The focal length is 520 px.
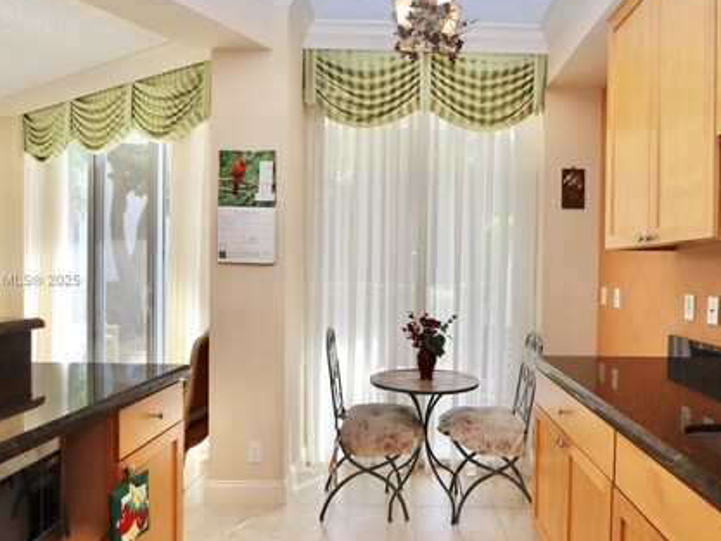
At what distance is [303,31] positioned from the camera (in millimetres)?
3229

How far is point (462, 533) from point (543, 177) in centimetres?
214

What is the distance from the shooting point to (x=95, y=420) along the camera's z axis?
1584 millimetres

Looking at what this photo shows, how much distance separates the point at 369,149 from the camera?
340 centimetres

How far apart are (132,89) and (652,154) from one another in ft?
11.4

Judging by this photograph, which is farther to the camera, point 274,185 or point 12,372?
point 274,185

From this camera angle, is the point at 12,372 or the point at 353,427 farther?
the point at 353,427

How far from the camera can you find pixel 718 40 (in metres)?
1.49

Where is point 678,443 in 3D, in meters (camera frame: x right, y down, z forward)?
(0.72, 0.39, 1.10)

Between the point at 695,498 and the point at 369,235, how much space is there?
8.48 ft

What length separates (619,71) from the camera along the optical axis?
2197 millimetres

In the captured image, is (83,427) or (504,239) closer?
(83,427)

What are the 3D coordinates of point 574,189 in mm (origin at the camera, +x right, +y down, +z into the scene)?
(1362, -515, 3173)

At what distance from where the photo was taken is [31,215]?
14.8 ft

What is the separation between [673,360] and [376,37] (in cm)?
248

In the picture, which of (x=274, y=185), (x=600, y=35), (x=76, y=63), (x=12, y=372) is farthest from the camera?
(x=76, y=63)

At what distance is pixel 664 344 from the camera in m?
2.35

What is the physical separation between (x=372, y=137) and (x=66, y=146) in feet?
8.64

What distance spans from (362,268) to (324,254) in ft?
0.87

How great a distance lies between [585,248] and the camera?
3179mm

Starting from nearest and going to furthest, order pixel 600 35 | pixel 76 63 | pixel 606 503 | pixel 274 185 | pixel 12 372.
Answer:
pixel 606 503, pixel 12 372, pixel 600 35, pixel 274 185, pixel 76 63

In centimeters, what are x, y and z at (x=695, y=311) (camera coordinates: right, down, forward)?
(145, 18, 210)

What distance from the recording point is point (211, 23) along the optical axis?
2.69 metres
